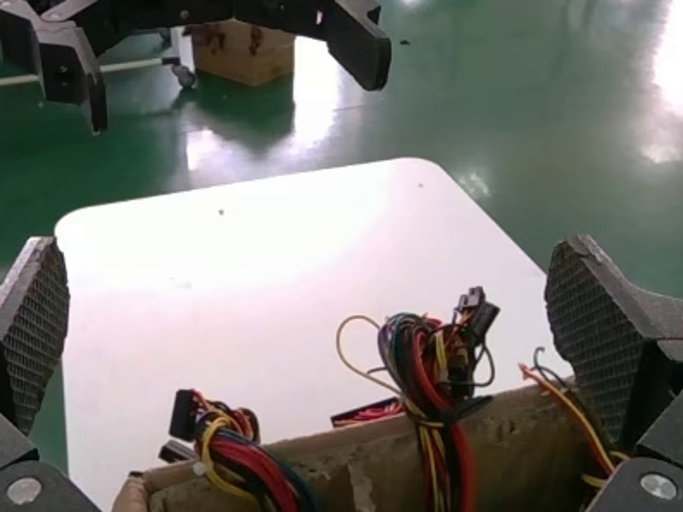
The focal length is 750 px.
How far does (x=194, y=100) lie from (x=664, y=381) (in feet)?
7.95

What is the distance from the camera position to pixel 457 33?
9.696ft

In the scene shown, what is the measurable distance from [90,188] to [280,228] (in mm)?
1200

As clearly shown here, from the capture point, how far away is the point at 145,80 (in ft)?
8.39

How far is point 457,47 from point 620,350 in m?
2.83

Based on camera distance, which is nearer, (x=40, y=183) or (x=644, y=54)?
(x=40, y=183)

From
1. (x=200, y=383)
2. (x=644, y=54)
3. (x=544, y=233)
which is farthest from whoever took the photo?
(x=644, y=54)

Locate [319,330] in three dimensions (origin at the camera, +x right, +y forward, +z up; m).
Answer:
(-0.024, 0.772, -0.075)

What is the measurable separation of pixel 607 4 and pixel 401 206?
8.826 feet

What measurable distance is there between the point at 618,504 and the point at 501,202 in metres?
1.92

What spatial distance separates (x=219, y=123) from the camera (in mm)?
2283

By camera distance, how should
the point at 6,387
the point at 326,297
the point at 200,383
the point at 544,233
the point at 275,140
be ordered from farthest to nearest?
the point at 275,140, the point at 544,233, the point at 326,297, the point at 200,383, the point at 6,387

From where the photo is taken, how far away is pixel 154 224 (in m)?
0.91

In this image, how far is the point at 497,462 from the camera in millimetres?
400

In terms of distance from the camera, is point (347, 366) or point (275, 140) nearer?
point (347, 366)

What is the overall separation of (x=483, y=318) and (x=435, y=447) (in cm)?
6.6

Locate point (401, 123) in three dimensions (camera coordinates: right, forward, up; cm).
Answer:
(17.5, 231.5, 40.6)

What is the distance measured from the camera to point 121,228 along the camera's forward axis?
902 millimetres

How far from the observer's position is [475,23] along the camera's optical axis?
119.30 inches

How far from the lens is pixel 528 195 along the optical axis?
1981mm

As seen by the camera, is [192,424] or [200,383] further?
[200,383]

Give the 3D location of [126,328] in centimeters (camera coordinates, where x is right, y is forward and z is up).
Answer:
(-22.0, 75.2, -7.4)

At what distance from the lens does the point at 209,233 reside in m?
0.90
